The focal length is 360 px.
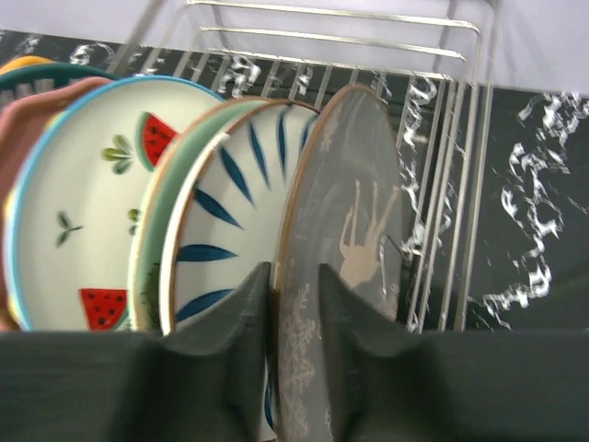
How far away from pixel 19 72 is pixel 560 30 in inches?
16.12

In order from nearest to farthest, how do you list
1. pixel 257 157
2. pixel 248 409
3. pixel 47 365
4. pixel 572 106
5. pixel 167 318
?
pixel 47 365 < pixel 248 409 < pixel 167 318 < pixel 257 157 < pixel 572 106

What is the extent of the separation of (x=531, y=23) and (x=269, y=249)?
30.8 centimetres

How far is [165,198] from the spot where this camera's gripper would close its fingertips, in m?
0.064

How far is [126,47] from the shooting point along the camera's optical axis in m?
0.318

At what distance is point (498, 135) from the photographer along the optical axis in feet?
1.187

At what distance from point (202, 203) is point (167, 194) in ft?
0.057

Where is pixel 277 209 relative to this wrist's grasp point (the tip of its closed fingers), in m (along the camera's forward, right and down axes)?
(0.065, -0.010, -0.028)

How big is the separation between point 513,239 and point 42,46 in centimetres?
64.4

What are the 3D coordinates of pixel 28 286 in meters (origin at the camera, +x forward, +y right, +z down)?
(0.166, -0.126, 0.029)

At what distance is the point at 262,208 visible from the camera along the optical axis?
20.5 centimetres

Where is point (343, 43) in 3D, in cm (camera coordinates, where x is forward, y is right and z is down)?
(38.0, 4.8, -19.2)

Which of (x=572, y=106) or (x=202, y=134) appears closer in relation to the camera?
(x=202, y=134)

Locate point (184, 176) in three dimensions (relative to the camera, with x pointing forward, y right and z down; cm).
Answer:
(15.9, -5.0, -2.1)

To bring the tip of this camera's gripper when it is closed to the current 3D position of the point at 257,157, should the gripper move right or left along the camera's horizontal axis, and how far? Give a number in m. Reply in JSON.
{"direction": "left", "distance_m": 0.020}

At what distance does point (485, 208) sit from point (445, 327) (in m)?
0.119

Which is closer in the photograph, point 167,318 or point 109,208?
point 167,318

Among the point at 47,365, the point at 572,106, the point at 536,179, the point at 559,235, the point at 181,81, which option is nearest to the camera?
the point at 47,365

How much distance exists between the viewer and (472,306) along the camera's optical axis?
30.7 centimetres

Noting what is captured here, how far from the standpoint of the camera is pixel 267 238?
20.9 centimetres

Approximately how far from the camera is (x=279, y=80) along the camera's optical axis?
0.425 meters

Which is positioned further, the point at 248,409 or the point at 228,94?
the point at 228,94

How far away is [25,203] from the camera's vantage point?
162 mm

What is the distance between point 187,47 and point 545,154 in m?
0.430

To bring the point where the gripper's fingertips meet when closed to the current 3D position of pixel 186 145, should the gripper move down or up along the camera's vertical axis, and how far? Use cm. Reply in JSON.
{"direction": "up", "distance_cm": 5.6}

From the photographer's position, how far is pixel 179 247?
0.154m

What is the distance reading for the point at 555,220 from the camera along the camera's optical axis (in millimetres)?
323
